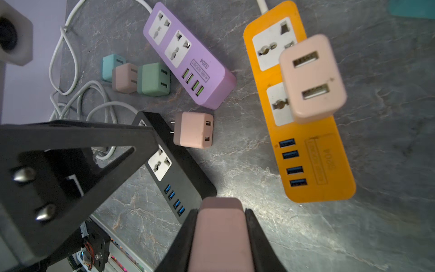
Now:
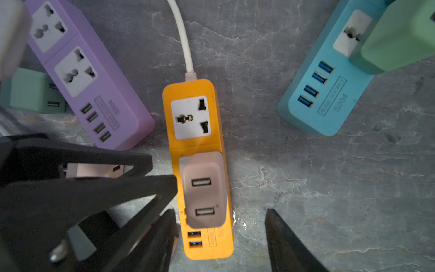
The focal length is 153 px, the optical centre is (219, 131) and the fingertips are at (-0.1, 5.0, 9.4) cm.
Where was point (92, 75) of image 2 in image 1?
[188, 47]
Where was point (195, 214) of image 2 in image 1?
[303, 98]
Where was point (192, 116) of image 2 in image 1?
[275, 42]
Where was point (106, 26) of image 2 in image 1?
[192, 17]
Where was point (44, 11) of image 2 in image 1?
[158, 18]
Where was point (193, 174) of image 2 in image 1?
[293, 55]
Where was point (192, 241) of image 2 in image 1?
[293, 180]
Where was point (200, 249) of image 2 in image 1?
[305, 188]
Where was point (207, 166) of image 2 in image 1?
[311, 40]
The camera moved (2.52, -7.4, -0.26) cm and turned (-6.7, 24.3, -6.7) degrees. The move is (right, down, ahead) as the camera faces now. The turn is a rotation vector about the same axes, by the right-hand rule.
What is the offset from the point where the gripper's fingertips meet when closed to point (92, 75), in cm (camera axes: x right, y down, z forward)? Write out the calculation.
In image 1: (188, 47)
Lens distortion: small
Without the rotation = (188, 47) rotated by (6.7, -24.3, 6.7) degrees = (118, -7)
Shift in y = -7 - 75 = -82 px
Pixels from centre = -7 - 131 = -138 px
Depth = (focal length · move down - pixels from centre · move ahead) / shift = (153 · (-7.4) - (-138) · (-0.26)) / (-82) = (-1132.2 - 35.88) / (-82) = -1168.08 / (-82) = 14.2 cm
Right of the camera ≈ -11.8 cm
Down from the camera ≈ -4.9 cm
From the fingertips = (right, down, depth) - fingertips = (-11.8, -4.9, 14.2) - (-0.1, 5.0, 9.4) = (-11.7, -9.9, 4.8) cm
Between the fingers? no
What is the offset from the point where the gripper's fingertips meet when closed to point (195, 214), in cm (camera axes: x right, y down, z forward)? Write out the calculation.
In image 1: (303, 98)
Lens distortion: small
Without the rotation = (303, 98) rotated by (6.7, -24.3, 6.7) degrees = (236, 90)
Shift in y = 90 - 214 = -124 px
Pixels from centre = 90 - 131 = -41 px
Depth = (focal length · move down - pixels from centre · move ahead) / shift = (153 · (-7.4) - (-41) · (-0.26)) / (-124) = (-1132.2 - 10.66) / (-124) = -1142.86 / (-124) = 9.2 cm
Right of the camera ≈ -1.4 cm
Down from the camera ≈ 4.7 cm
From the fingertips = (right, down, depth) - fingertips = (-1.4, 4.7, 9.2) - (-0.1, 5.0, 9.4) = (-1.3, -0.3, -0.2) cm
Between the fingers? yes
